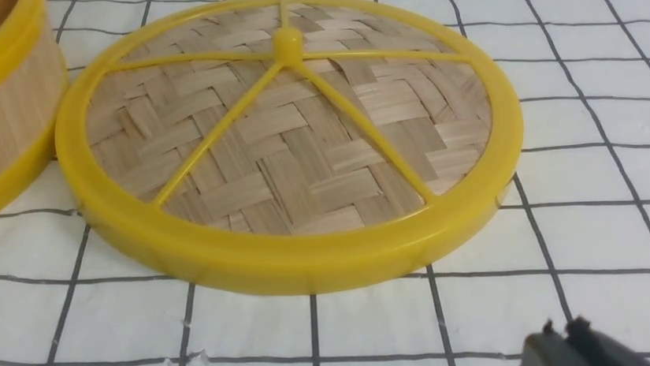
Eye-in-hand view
Input: What's the distance from my viewpoint to point (x=451, y=57) (inches)? A rough figure will do. Spell it out.
Output: Fifteen inches
Input: What's the distance from my viewpoint to point (x=533, y=36) (inches)? A rough figure will do. Spell it out.
Output: Seventeen inches
Input: What's the distance from my viewpoint to point (x=456, y=143) (inches)? A rough figure will do. Spell it out.
Output: Thirteen inches
Input: What's the distance from my viewpoint to point (x=540, y=184) (inches)? A rough figure will do. Spell it out.
Output: Thirteen inches
Input: What's the distance from my viewpoint to point (x=220, y=278) (inches)? A rough figure will do. Spell it out.
Output: Eleven inches
Input: What's the distance from my viewpoint to point (x=624, y=176) (inches)? A rough figure will do. Spell it out.
Output: Thirteen inches
Input: What depth would a depth sensor at the camera report for point (x=154, y=362) (inches)? A rough figure will do. Spell it out.
Output: Ten inches
